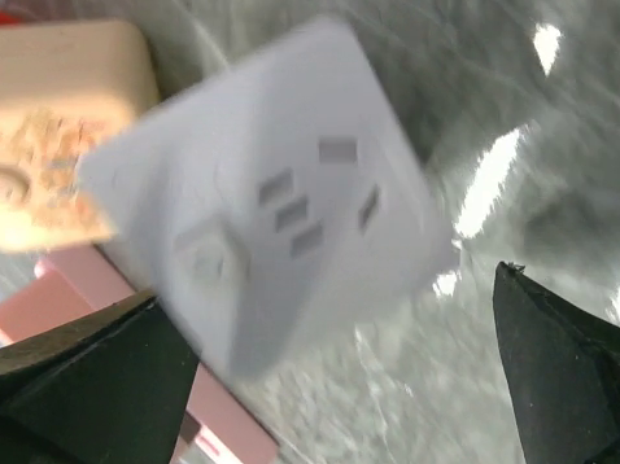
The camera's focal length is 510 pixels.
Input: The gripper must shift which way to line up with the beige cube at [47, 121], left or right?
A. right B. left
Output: B
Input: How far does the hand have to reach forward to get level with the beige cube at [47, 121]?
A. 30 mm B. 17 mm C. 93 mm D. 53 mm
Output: A
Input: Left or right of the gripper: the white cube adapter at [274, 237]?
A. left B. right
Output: A
